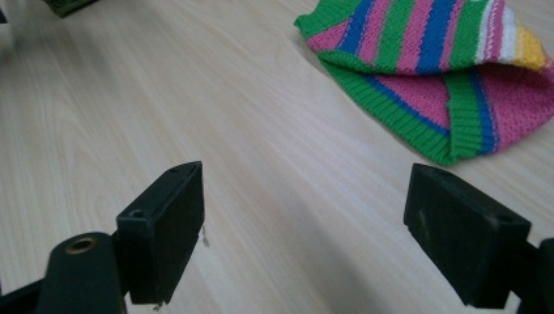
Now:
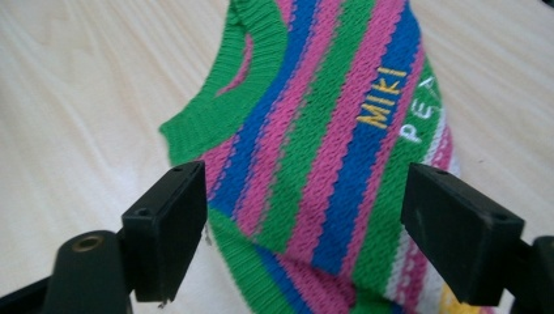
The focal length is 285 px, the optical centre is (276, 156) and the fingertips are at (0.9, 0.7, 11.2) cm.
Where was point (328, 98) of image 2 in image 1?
out of view
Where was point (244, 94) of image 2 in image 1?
out of view
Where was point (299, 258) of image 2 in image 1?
[407, 66]
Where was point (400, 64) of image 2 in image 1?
out of view
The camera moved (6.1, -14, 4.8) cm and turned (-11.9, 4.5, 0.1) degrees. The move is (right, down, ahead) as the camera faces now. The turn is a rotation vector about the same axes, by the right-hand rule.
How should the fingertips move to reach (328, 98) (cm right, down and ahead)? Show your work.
Match in image 1: out of view, so can't triangulate
Estimated depth ≈ 14.1 cm
Right of the camera = (x - centre x) · depth / focal length = (328 - 276) · 14.1 / 285 = 2.6 cm
Down from the camera = (y - centre y) · depth / focal length = (98 - 156) · 14.1 / 285 = -2.9 cm
From the fingertips = (right, down, depth) - fingertips = (2.6, -2.9, 14.1) - (0.9, 0.7, 11.2) = (1.7, -3.6, 2.9) cm
Between the fingers? no
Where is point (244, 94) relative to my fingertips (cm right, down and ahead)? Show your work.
Match in image 1: out of view, so can't triangulate
Estimated depth ≈ 15.4 cm
Right of the camera = (x - centre x) · depth / focal length = (244 - 276) · 15.4 / 285 = -1.7 cm
Down from the camera = (y - centre y) · depth / focal length = (94 - 156) · 15.4 / 285 = -3.4 cm
From the fingertips = (right, down, depth) - fingertips = (-1.7, -3.4, 15.4) - (0.9, 0.7, 11.2) = (-2.6, -4.1, 4.2) cm
Between the fingers? no
